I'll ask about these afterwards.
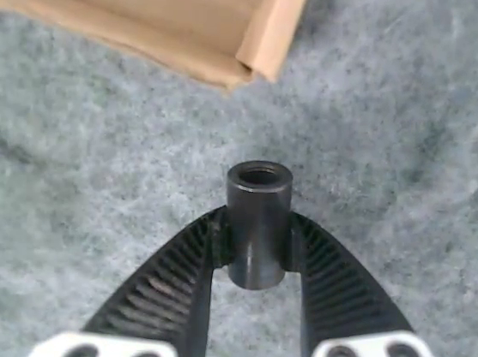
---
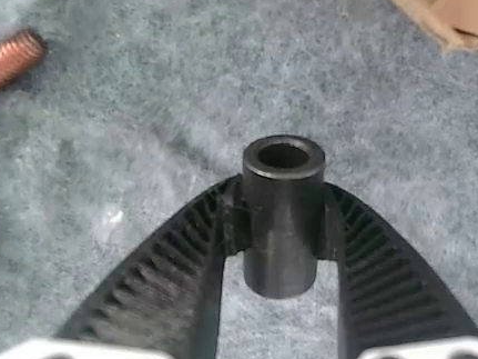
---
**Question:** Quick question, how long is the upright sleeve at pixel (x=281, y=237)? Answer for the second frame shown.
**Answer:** ~0.039 m

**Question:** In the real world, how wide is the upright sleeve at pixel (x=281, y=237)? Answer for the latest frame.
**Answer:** ~0.027 m

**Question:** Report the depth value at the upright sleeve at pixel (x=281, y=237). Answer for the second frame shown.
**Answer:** ~0.114 m

